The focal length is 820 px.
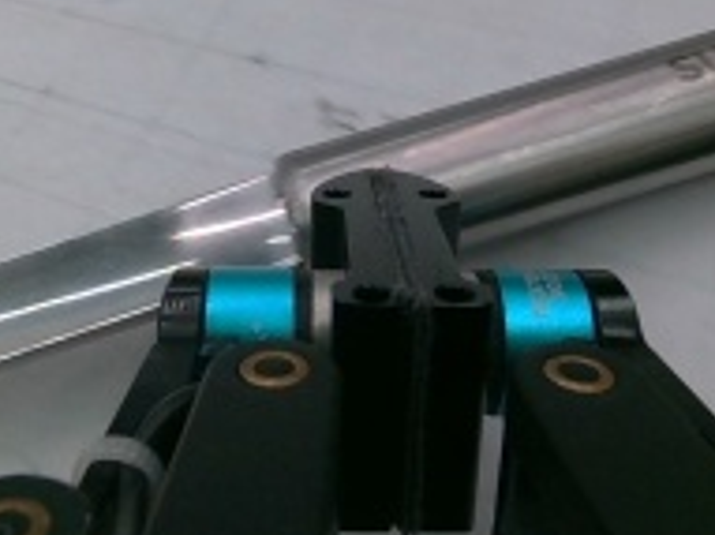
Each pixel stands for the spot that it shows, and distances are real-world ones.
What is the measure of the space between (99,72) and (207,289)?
82mm

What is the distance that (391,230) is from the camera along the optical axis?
0.293 ft

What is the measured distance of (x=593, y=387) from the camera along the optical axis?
0.236 feet

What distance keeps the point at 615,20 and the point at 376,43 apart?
0.141 feet

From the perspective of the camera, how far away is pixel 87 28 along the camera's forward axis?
0.15m

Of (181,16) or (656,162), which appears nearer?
(656,162)

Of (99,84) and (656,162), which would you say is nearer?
(656,162)

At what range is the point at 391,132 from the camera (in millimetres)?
109

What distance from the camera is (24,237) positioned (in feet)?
0.43

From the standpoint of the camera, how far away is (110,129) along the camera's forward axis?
0.465 feet

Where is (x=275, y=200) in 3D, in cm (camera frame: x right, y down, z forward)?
(-1.1, -0.9, 10.9)

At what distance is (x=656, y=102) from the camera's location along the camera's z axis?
0.12 meters

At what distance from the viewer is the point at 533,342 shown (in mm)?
82

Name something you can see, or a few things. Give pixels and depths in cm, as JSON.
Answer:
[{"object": "steel handle", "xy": [630, 117], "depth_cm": 12.1}]

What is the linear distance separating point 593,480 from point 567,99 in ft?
0.24

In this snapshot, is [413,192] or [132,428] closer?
[132,428]

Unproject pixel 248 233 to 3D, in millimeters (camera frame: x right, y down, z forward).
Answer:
(-14, -5, 107)

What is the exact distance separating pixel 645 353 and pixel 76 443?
2.54 inches
